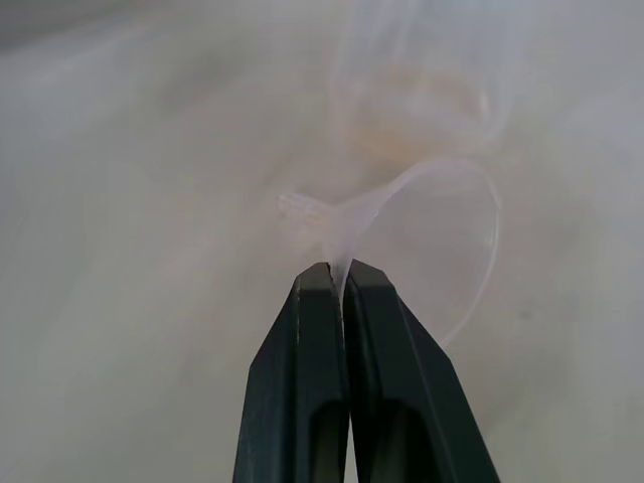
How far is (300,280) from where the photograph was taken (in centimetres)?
8.0

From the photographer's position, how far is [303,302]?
7.1cm
